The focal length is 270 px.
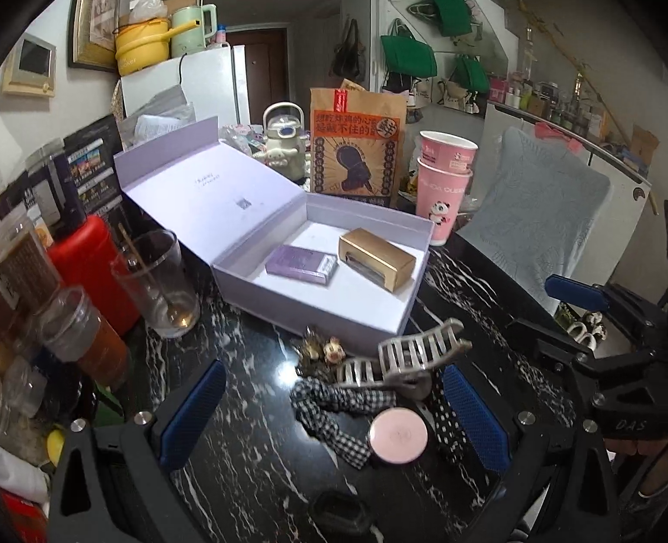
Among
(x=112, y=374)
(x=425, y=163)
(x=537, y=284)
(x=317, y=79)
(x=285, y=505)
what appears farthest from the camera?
(x=317, y=79)

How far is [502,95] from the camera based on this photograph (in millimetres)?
1158

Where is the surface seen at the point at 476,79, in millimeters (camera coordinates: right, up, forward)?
(1247, 1712, 1639)

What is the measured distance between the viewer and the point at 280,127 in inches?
20.69

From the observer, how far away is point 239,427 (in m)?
0.20

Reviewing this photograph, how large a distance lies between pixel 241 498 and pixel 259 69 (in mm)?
4149

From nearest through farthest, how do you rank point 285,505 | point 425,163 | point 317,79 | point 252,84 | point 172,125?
point 285,505 < point 425,163 < point 172,125 < point 317,79 < point 252,84

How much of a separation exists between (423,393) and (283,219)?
1.013 ft

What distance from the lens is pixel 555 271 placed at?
2.026ft

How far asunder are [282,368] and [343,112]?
36.7 cm

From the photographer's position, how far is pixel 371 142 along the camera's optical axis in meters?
0.39

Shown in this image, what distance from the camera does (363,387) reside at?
21.7cm

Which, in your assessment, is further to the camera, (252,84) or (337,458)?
(252,84)

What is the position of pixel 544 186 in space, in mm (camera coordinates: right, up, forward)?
(682, 287, 628)

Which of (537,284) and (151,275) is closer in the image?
(151,275)

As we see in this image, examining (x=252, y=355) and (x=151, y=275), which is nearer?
(x=151, y=275)

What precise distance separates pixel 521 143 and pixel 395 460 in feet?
3.18

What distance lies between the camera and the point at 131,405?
201 mm

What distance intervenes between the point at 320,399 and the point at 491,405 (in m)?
0.17

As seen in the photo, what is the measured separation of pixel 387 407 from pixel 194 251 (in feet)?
0.89

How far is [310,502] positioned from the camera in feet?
0.51

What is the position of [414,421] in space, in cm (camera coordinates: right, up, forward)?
(6.8, -12.5, 19.0)

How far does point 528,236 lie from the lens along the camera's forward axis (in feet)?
2.25
